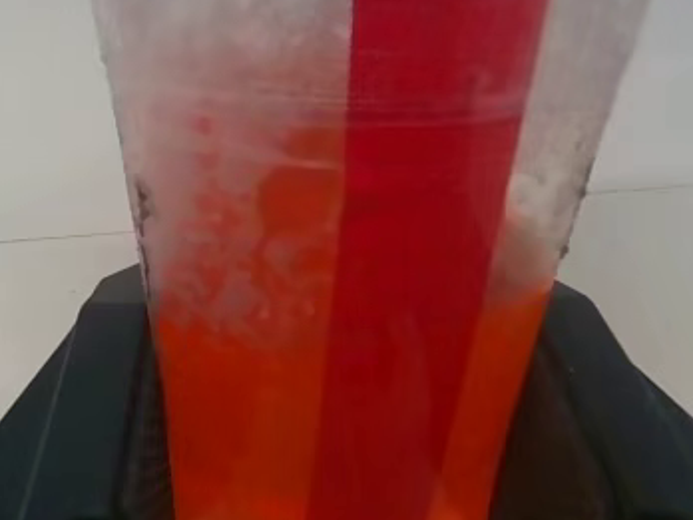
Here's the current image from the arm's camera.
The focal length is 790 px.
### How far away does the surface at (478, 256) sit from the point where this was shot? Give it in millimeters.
62 millimeters.

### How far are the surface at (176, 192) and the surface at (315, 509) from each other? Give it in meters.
I get 0.033 meters.

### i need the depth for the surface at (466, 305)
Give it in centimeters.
Its depth is about 6.4 centimeters.

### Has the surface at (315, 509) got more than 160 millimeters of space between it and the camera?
no

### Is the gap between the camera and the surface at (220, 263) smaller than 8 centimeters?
yes

